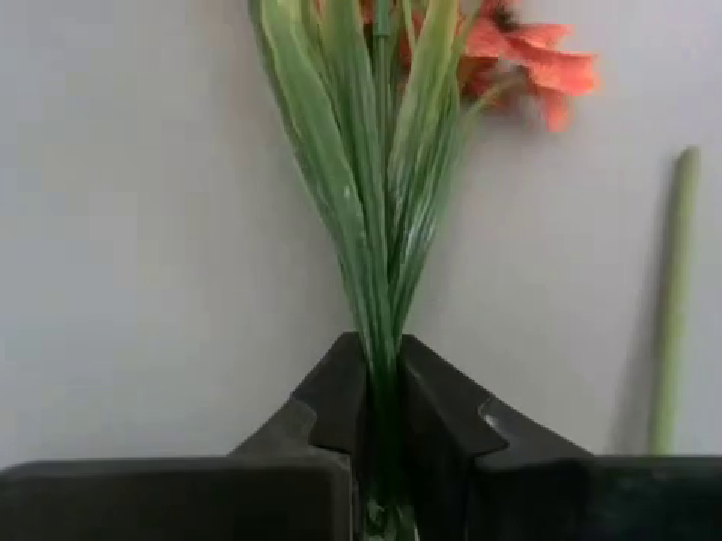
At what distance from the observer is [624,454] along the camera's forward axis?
0.397 feet

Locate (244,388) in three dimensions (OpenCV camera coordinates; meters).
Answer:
(-0.027, 0.027, 0.111)

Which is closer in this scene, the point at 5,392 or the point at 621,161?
the point at 5,392

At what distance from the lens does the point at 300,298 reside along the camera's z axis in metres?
0.120

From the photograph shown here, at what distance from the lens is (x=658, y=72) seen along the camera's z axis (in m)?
0.161

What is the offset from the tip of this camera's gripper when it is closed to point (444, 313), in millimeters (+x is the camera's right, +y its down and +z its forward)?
(17, -9, 15)

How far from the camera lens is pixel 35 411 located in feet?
0.336

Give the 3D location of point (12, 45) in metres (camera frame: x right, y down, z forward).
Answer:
(-0.096, -0.062, 0.128)

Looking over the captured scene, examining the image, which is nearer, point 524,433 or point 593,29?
point 524,433

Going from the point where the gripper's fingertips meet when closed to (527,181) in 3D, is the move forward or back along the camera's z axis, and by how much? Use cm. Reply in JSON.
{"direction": "forward", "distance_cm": 3.1}

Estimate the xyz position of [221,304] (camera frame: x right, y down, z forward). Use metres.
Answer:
(-0.034, 0.008, 0.116)

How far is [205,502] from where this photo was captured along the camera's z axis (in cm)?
3.5

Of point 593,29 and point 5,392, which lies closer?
point 5,392

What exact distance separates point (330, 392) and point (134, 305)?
0.062 meters

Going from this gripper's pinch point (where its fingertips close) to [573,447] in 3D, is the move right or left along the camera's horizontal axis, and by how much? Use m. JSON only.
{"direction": "right", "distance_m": 0.023}

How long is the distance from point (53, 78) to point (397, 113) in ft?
0.308

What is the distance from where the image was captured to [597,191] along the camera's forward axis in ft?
0.470

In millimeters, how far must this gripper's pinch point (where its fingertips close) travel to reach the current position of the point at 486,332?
32

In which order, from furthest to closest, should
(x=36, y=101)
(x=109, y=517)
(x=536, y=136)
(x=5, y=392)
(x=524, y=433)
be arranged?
(x=536, y=136) > (x=36, y=101) > (x=5, y=392) > (x=524, y=433) > (x=109, y=517)

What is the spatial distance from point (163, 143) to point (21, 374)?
6.6 centimetres

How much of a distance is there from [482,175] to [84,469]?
0.410 feet

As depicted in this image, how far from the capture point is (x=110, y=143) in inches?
4.89

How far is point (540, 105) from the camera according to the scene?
5.84 inches

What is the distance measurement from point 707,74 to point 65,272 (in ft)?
0.660

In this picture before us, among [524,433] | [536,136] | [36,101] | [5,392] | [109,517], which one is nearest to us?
[109,517]

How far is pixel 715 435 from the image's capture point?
0.126 metres

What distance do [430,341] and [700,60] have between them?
13.5 centimetres
